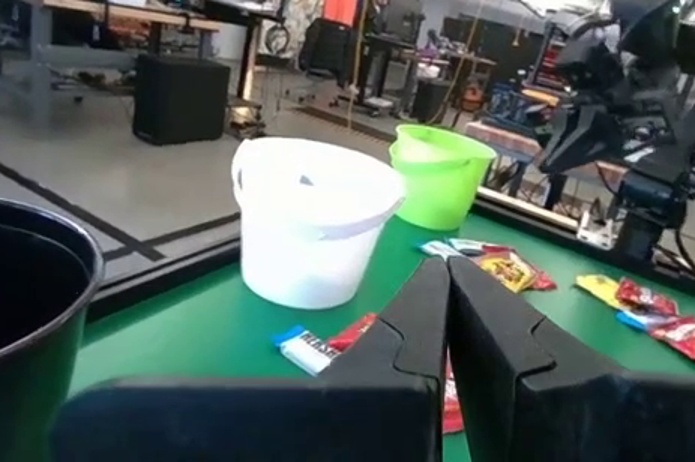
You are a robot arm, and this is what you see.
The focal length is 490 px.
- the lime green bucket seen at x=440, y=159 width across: 12.4 cm
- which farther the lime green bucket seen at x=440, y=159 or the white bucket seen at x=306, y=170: the lime green bucket
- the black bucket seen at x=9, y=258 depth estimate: 24.4 cm
